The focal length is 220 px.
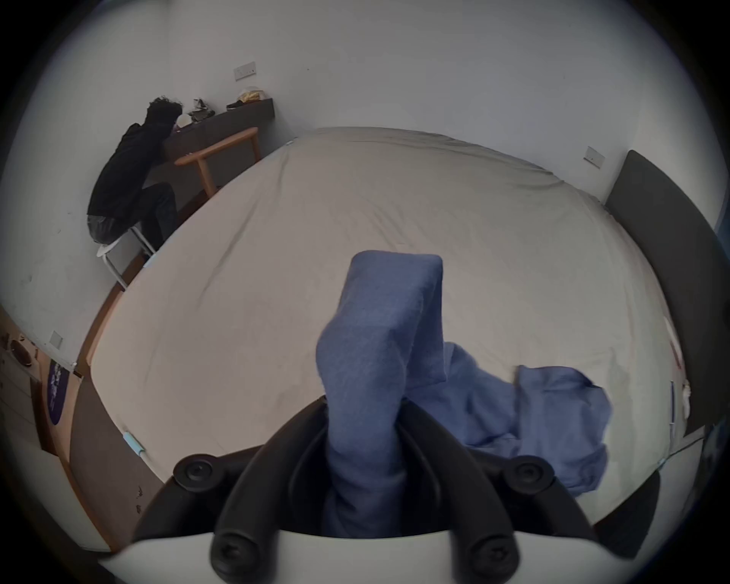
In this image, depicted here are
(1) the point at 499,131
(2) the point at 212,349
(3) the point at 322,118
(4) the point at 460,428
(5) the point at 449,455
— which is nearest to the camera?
(5) the point at 449,455

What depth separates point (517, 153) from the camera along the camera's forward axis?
2.821ft

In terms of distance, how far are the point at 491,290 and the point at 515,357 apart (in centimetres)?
12.2

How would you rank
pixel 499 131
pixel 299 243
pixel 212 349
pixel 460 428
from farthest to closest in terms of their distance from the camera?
1. pixel 499 131
2. pixel 299 243
3. pixel 212 349
4. pixel 460 428

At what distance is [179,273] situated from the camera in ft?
1.145

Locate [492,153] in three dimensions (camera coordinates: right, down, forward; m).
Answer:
(0.658, -0.725, 0.842)

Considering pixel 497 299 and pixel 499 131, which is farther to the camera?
pixel 499 131

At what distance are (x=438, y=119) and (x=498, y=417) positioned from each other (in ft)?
4.229

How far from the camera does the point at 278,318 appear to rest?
297 millimetres

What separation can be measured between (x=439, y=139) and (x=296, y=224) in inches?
37.40

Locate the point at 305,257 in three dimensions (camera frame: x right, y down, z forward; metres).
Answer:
(-0.106, -0.062, 0.367)

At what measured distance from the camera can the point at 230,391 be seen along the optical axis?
22.9 cm

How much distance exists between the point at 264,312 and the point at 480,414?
317mm

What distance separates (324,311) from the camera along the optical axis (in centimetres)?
30.5

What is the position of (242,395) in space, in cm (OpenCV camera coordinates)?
(-15.7, 13.1, 22.8)

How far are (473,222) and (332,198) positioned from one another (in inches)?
13.37

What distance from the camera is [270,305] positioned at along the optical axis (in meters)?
0.309

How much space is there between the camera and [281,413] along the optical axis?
22.0 cm

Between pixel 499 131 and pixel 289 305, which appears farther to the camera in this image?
pixel 499 131

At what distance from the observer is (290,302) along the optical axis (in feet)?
1.026

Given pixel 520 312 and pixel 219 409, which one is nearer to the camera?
pixel 219 409

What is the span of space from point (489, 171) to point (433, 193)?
39.9cm

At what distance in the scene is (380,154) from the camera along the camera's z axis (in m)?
0.680
